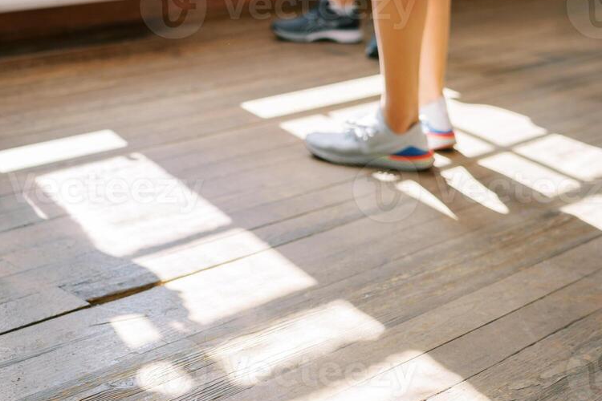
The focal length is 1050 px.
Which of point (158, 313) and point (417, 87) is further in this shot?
point (417, 87)

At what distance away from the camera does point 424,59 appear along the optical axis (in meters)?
2.20

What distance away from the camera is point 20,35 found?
2995mm

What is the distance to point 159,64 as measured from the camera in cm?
286

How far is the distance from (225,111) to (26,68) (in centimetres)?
62

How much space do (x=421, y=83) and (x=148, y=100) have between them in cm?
68

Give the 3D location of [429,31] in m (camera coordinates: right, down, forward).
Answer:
(0.26, -0.34, 2.16)

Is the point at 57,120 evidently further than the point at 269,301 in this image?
Yes

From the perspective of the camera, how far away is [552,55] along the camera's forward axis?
3.22m

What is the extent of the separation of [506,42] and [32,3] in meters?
1.49

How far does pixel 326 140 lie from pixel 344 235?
1.40 feet

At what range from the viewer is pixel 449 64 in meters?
3.06

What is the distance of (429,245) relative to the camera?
173 cm

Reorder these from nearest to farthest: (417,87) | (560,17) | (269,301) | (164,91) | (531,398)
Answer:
(531,398) → (269,301) → (417,87) → (164,91) → (560,17)

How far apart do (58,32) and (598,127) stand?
61.7 inches

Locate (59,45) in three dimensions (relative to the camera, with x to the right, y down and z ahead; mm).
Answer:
(-695, -448, 2993)

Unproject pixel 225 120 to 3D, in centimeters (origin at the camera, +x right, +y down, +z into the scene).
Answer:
(-17, -18, 239)

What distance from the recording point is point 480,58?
3153mm

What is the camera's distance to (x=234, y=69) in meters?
2.86

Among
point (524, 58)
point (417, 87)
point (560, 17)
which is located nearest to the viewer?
point (417, 87)

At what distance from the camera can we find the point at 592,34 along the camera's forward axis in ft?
11.7

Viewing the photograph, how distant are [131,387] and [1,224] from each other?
1.96 feet

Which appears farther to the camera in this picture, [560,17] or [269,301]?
[560,17]
